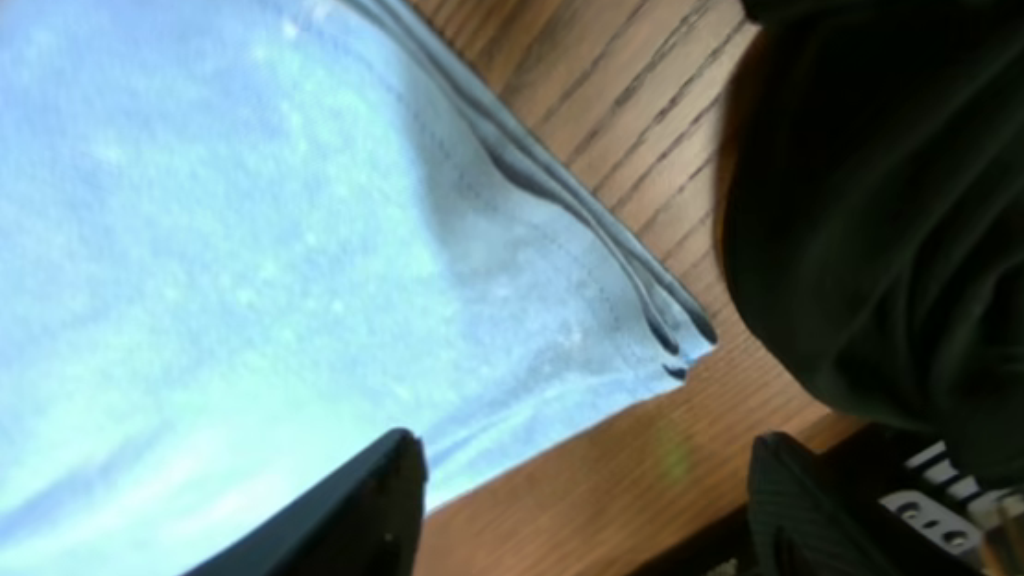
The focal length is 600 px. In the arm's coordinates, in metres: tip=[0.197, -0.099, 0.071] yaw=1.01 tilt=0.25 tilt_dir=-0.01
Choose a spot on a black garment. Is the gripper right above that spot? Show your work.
Black garment: pixel (952, 226)
Spot straight below the gripper: (545, 192)
Error right in the image ≈ 0.102 m
Error up in the image ≈ -0.002 m
Image right, in the arm's axes = (cos(yaw), sin(yaw)) = (cos(1.01), sin(1.01)) = (0.532, 0.847)
Image up, in the arm's axes = (-sin(yaw), cos(yaw)) = (-0.847, 0.532)
Move = error right · image right + error up · image up = 0.102 · (0.532, 0.847) + (-0.002) · (-0.847, 0.532) = (0.056, 0.085) m
Target = tip + move = (0.197, -0.099) + (0.056, 0.085) = (0.253, -0.014) m
Distance to move = √(0.056² + 0.085²) = 0.102 m
Lined up (within 0.02 m)? 0.102 ≥ 0.02, so no
